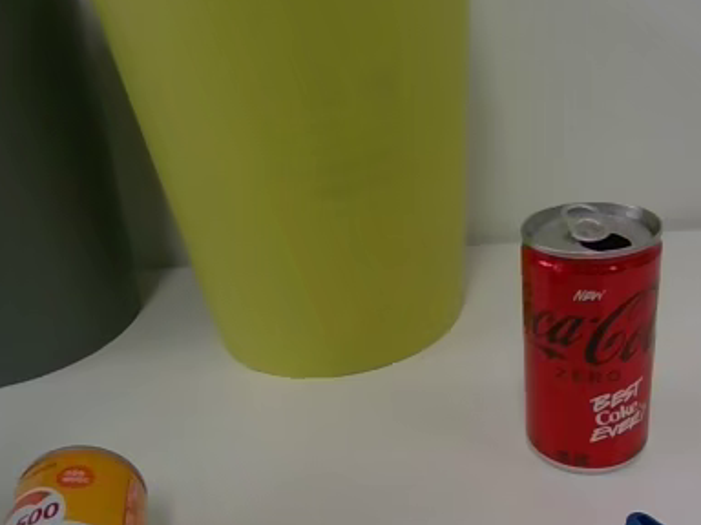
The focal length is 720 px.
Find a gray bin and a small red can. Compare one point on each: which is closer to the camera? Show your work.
Gray bin: at (8, 179), depth ≈ 39.0 cm
Small red can: at (592, 334), depth ≈ 26.9 cm
Compare the depths: 26.9 < 39.0
Closer: small red can
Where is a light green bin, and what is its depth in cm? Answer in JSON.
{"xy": [300, 124], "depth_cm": 32.3}
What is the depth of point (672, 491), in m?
0.291
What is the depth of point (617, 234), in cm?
26.8
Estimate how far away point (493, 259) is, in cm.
50.7
